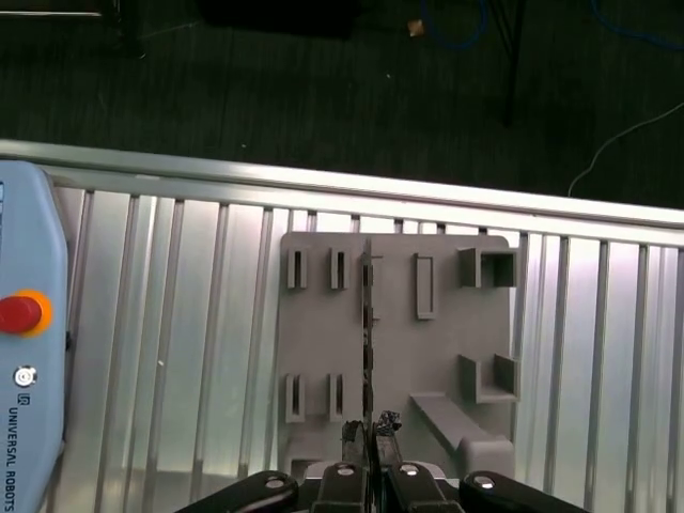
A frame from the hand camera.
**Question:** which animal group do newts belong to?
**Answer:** Newts are amphibians.

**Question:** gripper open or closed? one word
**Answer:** Closed

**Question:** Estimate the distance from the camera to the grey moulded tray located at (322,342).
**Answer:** 14.6 inches.

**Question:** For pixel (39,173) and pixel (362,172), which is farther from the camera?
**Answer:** Pixel (362,172).

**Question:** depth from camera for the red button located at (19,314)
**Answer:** 12.3 inches.

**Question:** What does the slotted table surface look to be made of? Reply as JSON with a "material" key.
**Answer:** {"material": "metal"}

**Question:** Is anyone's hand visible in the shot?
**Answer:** No, there's no hand in view.

